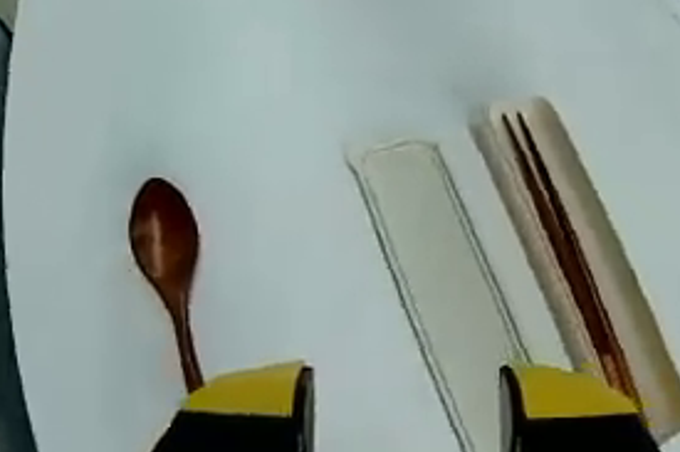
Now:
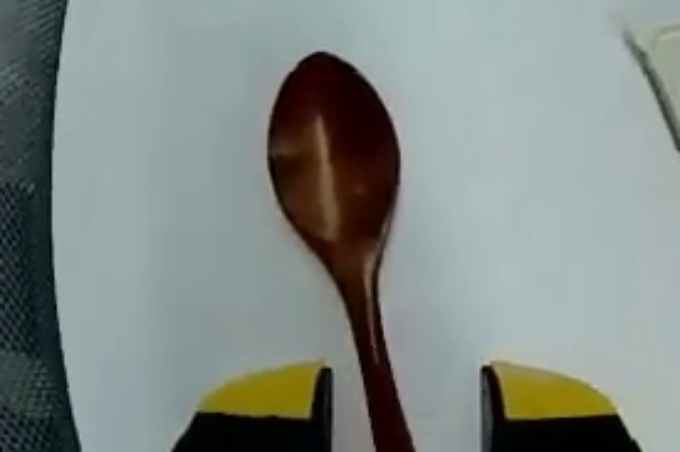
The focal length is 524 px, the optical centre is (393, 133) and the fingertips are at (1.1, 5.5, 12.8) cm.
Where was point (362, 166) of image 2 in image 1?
[177, 242]
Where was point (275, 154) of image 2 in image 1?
[133, 234]
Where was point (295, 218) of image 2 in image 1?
[145, 270]
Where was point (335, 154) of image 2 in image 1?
[162, 234]
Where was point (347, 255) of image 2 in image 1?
[170, 291]
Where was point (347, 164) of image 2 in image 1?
[169, 240]
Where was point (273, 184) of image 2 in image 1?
[132, 250]
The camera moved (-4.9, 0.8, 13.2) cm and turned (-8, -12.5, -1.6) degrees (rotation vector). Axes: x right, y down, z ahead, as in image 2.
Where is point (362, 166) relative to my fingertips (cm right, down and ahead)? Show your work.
Same point in image 1: (177, 242)
Lens distortion: too large to triangulate
Estimated depth ≈ 15.5 cm
Right of the camera = (x − centre x) × depth ÷ focal length = (362 − 393) × 15.5 ÷ 524 = -0.9 cm
Down from the camera = (y − centre y) × depth ÷ focal length = (166 − 133) × 15.5 ÷ 524 = 1.0 cm
Offset = (right, down, depth) − fingertips = (-0.9, 1.0, 15.5) − (1.1, 5.5, 12.8) = (-2.0, -4.5, 2.7) cm
Between the fingers? no
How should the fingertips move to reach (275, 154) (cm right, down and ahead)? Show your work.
Same point in image 1: (133, 234)
Lens distortion: too large to triangulate
Estimated depth ≈ 15.7 cm
Right of the camera = (x − centre x) × depth ÷ focal length = (275 − 393) × 15.7 ÷ 524 = -3.5 cm
Down from the camera = (y − centre y) × depth ÷ focal length = (154 − 133) × 15.7 ÷ 524 = 0.6 cm
Offset = (right, down, depth) − fingertips = (-3.5, 0.6, 15.7) − (1.1, 5.5, 12.8) = (-4.6, -4.9, 2.9) cm
Between the fingers? no
